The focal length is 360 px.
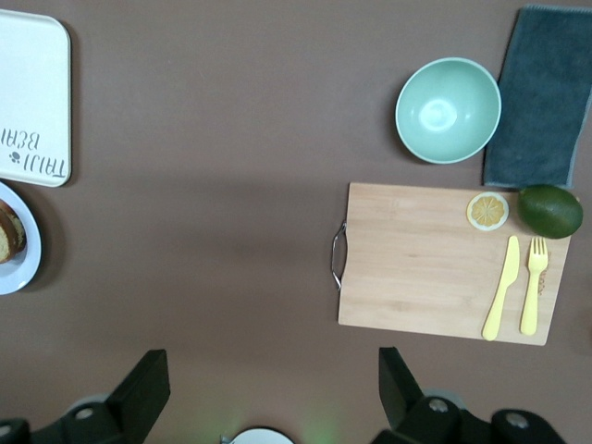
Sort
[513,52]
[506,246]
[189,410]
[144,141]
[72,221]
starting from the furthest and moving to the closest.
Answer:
[189,410], [72,221], [144,141], [506,246], [513,52]

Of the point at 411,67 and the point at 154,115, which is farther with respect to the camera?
the point at 154,115

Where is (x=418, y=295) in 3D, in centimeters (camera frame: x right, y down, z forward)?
(19.2, 11.5, 57.0)

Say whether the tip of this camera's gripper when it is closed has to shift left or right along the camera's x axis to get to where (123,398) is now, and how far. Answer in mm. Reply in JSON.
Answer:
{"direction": "left", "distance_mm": 45}

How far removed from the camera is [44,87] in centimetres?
57.7

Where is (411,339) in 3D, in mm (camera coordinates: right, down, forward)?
(188, 194, 594)

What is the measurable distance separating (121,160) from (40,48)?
0.211 m

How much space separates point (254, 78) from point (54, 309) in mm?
568

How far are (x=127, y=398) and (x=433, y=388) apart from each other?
0.614 m

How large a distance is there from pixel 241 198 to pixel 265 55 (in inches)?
8.66

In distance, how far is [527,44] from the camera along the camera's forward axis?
483mm

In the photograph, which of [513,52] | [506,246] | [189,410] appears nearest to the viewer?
[513,52]

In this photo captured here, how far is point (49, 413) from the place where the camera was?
727mm

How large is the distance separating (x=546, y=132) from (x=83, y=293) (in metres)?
0.807

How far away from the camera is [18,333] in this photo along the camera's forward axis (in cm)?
69.5

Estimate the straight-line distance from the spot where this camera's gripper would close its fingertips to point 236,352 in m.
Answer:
0.518

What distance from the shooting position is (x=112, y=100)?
573 millimetres

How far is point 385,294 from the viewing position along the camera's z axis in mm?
576

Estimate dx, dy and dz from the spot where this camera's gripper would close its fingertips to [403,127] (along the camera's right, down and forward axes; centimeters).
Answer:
(15.9, -19.5, 33.7)

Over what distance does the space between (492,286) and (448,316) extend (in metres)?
0.083

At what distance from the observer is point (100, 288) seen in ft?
2.131

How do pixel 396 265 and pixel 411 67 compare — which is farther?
pixel 396 265

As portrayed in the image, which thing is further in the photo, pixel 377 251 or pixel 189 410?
pixel 189 410

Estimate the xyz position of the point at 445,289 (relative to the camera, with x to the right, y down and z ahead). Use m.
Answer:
(0.232, 0.103, 0.562)

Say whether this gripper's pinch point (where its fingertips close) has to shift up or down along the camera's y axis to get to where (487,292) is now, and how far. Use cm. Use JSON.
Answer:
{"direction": "down", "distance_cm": 4.8}

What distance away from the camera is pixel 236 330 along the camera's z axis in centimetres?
63.2

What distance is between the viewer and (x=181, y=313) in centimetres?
63.9
